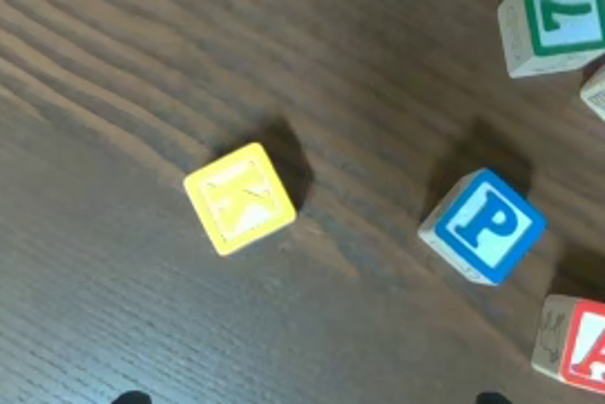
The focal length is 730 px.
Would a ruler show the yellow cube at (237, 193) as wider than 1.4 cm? yes
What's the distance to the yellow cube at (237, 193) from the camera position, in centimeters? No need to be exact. approximately 25 cm
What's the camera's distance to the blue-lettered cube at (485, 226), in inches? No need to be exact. approximately 10 in
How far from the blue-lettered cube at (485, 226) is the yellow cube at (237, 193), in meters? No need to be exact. approximately 0.09 m
